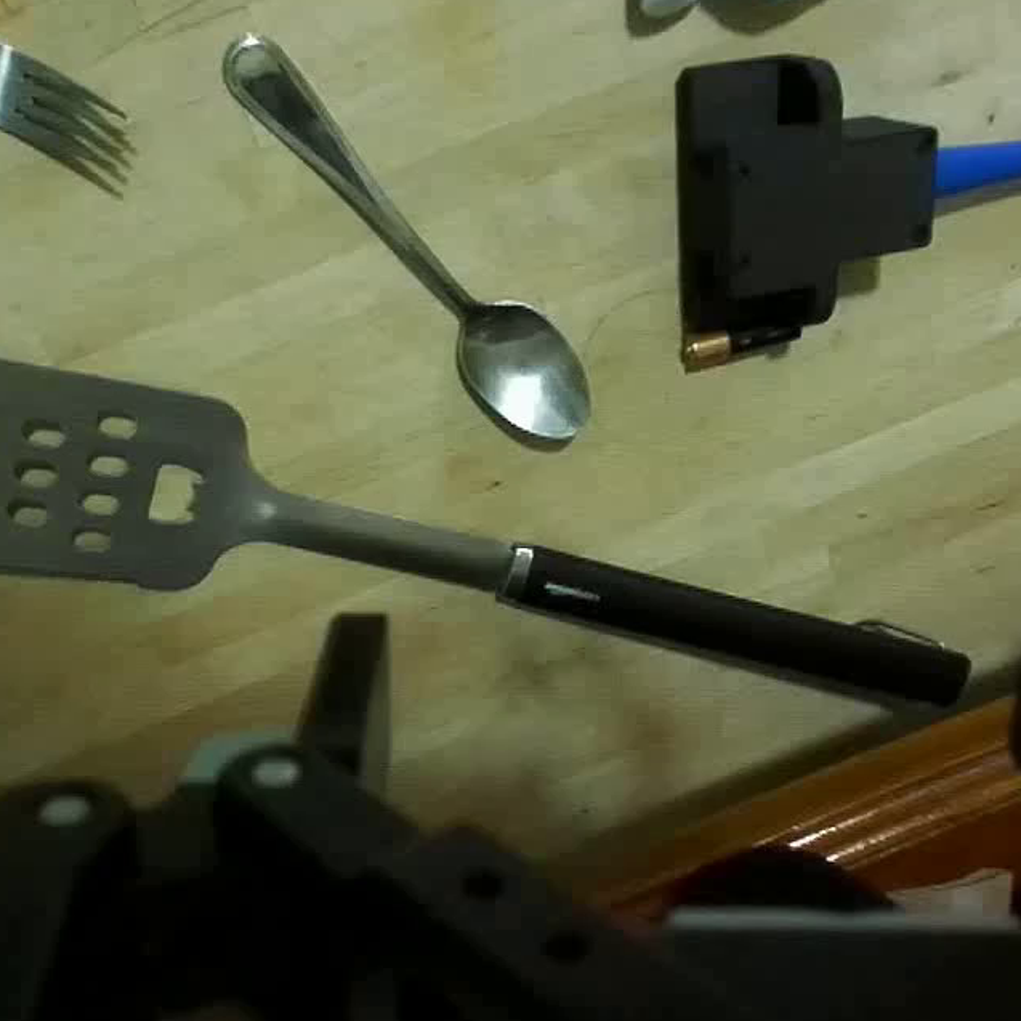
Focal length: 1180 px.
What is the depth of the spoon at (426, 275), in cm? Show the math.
Real span ≈ 19.0 cm
Edge pixels: (223, 69), (580, 431)
Span in pixels = sqrt((580 - 223)^2 + (431 - 69)^2) = 508 px
Distance = focal length * real span / span in pixels = 1180 * 19.0 / 508 = 44.1 cm
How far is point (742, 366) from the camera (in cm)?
50.7
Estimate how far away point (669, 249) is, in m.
0.48
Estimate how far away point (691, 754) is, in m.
0.59
